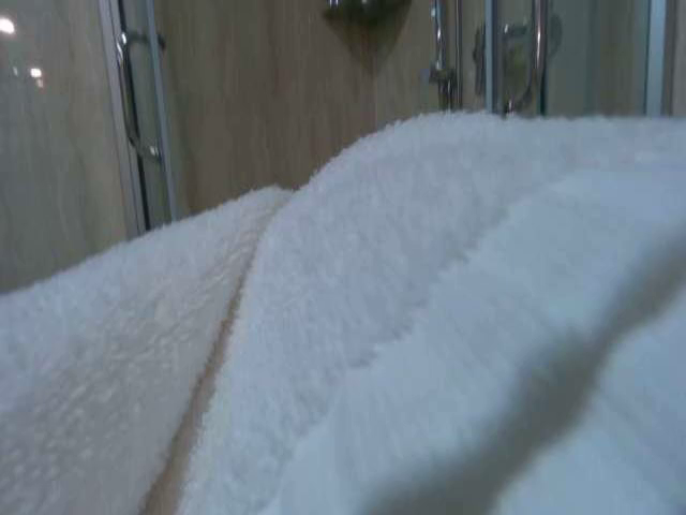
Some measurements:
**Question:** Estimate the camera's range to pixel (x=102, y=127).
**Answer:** around 34.3 inches

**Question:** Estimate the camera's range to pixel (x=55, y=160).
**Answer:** around 32.8 inches

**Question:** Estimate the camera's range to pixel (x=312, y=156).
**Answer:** around 46.2 inches

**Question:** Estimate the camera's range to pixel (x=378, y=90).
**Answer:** around 50.6 inches

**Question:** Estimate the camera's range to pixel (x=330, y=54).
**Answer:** around 47.5 inches

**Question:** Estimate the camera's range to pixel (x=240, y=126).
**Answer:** around 41.0 inches

